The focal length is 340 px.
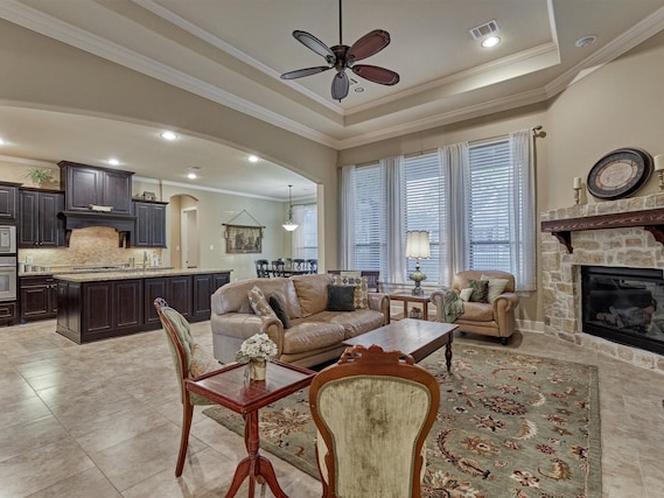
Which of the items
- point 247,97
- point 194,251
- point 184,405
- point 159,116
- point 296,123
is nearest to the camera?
point 184,405

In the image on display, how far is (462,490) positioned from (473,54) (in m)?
4.42

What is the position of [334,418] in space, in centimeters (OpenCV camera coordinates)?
(1, 58, 118)

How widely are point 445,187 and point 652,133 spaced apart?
97.8 inches

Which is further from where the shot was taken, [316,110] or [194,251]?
[194,251]

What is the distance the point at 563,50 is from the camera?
3.69 m

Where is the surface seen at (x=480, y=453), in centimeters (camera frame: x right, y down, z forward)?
(90, 124, 205)

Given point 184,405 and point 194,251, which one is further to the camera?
point 194,251

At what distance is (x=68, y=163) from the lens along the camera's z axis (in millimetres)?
6972

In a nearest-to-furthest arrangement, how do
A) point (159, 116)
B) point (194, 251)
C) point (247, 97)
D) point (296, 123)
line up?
point (159, 116) < point (247, 97) < point (296, 123) < point (194, 251)

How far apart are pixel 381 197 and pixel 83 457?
5.16m

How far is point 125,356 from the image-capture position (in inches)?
167

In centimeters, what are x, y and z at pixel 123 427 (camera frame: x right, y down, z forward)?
(-150, 128, 250)

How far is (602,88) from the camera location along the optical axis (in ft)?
12.7

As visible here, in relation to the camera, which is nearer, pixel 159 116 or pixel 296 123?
pixel 159 116

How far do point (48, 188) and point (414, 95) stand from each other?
747 centimetres

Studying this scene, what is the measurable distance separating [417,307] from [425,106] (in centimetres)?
312

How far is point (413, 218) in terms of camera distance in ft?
19.0

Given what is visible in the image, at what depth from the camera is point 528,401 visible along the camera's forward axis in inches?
107

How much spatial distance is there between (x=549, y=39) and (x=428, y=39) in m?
1.37

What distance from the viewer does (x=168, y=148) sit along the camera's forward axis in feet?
20.7

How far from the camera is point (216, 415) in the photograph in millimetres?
2632

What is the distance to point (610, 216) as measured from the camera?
356 cm
